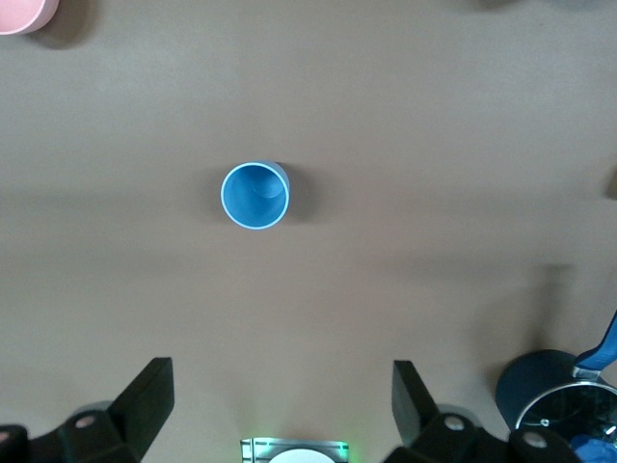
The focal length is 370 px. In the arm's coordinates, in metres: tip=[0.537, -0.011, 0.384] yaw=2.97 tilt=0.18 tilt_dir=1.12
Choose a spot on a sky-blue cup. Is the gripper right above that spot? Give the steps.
Sky-blue cup: at (255, 187)
Where the gripper would land: (313, 198)
Gap right in the image ≈ -0.080 m
Gap up in the image ≈ 0.018 m
Image right, in the arm's axes = (cos(yaw), sin(yaw)) = (cos(2.97), sin(2.97)) = (-0.985, 0.171)
Image up, in the arm's axes = (-sin(yaw), cos(yaw)) = (-0.171, -0.985)
Move = gap right * image right + gap up * image up = -0.080 * (-0.985, 0.171) + 0.018 * (-0.171, -0.985) = (0.076, -0.031) m
New position = tip + move = (0.537, -0.011) + (0.076, -0.031) = (0.613, -0.042) m
Length of the move = sqrt(0.076^2 + (-0.031)^2) = 0.082 m
Lined up (within 0.02 m)? 0.082 >= 0.02, so no
